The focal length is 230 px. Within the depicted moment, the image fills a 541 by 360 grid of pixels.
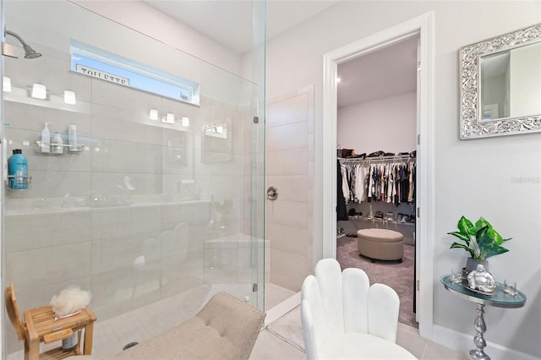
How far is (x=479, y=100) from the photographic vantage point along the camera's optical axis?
1.48 metres

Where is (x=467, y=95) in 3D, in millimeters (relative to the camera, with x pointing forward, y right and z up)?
(1516, 1282, 546)

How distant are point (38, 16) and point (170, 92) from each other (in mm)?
932

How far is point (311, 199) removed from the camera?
7.76ft

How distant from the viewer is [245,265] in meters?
2.21

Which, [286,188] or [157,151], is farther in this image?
[286,188]

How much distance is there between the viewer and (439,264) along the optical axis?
1624 millimetres

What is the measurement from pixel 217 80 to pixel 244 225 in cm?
157

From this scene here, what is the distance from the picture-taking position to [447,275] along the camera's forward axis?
5.14 ft

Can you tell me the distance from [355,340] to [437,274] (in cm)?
92

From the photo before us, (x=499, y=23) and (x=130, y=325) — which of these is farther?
(x=130, y=325)

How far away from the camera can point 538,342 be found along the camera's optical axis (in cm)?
133

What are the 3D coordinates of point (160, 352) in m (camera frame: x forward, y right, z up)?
(1.01, -0.48, -0.75)

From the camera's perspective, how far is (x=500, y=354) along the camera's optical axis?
1.40 meters

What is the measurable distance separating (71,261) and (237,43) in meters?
2.68

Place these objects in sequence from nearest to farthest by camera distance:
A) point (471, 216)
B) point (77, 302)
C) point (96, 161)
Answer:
point (77, 302), point (471, 216), point (96, 161)

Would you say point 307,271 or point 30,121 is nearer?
point 30,121

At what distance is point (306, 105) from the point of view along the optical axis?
94.3 inches

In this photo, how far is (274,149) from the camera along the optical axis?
2.72 metres

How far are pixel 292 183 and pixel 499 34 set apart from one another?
1.85 metres

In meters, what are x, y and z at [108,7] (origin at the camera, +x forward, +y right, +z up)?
(1.95, -1.35, 1.44)

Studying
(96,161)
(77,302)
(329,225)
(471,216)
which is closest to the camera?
(77,302)

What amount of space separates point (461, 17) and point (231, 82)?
1.99 m
